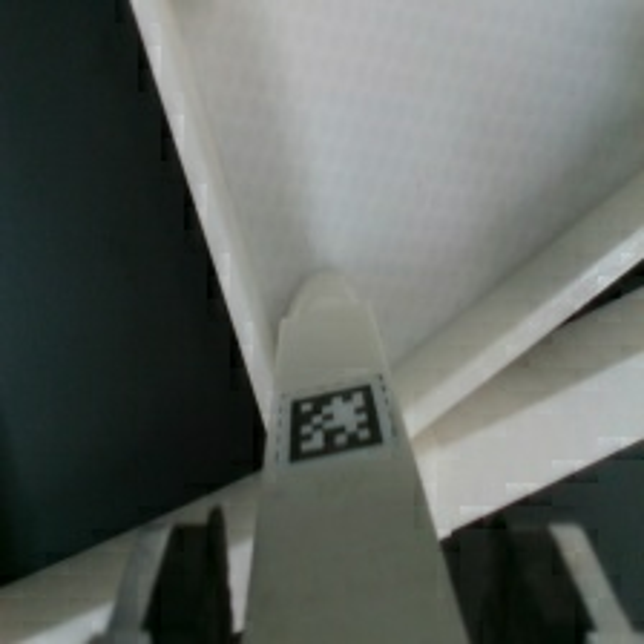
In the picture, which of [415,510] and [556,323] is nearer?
[415,510]

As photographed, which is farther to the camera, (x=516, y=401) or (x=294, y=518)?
(x=516, y=401)

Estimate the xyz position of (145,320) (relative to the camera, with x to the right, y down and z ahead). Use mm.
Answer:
(-73, 1, 182)

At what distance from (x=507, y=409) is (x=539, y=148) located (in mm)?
59

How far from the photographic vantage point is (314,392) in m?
0.115

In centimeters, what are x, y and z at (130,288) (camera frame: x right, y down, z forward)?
(-7.7, -0.6, 18.0)

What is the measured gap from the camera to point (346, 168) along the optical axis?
0.173 m

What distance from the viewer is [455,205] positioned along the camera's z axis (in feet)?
0.585

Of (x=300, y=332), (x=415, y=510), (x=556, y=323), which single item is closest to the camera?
(x=415, y=510)

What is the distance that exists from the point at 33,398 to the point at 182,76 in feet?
0.335

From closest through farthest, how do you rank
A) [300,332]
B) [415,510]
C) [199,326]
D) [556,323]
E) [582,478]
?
[415,510] → [300,332] → [556,323] → [199,326] → [582,478]

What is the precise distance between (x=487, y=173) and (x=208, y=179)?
105 millimetres

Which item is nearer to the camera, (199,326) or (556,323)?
(556,323)

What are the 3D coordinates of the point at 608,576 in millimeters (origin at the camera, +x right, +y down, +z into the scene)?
(134, 70, 217)

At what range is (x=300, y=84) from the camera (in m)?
0.167

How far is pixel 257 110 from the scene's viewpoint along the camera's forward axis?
0.167 m

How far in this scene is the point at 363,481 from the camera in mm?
90

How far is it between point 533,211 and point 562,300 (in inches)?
1.07

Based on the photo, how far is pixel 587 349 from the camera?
6.84 inches

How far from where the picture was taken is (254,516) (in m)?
0.177

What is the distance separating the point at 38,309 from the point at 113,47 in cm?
6.5

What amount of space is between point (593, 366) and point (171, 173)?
0.540 ft

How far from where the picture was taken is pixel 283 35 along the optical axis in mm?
163
